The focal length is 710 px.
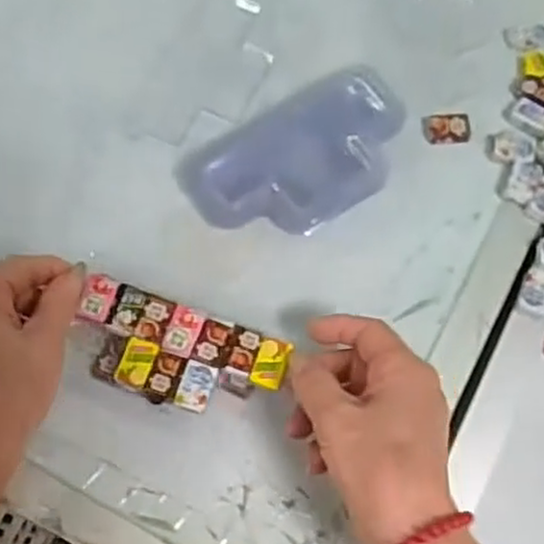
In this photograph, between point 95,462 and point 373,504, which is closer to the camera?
point 373,504

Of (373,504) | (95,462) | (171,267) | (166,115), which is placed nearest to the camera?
(373,504)

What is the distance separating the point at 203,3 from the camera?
1.661 feet

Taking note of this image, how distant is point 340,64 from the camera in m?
0.495

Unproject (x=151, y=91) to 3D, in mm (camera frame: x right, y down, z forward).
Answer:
(-79, -116, 480)

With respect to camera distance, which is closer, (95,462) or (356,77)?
(95,462)

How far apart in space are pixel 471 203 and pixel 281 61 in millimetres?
155

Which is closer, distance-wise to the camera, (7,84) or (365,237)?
(365,237)

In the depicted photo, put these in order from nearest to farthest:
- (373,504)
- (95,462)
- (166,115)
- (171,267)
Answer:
(373,504) → (95,462) → (171,267) → (166,115)

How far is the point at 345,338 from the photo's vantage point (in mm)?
370

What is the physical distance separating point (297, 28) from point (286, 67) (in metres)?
0.033

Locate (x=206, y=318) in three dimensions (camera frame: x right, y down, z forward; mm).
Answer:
(-35, 25, 381)

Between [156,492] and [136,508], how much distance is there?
0.014 metres

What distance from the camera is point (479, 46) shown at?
51.4 cm

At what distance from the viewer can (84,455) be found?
36.4 centimetres

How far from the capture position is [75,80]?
48.4 cm

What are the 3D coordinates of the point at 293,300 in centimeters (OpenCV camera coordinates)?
(1.2, 1.7, 42.0)

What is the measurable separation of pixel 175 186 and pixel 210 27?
0.119 metres

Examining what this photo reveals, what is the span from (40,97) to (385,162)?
228 millimetres

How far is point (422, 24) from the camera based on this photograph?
0.520 meters

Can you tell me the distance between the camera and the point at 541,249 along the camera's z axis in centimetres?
43.7

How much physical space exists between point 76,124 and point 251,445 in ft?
0.789

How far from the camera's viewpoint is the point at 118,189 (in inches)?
17.92
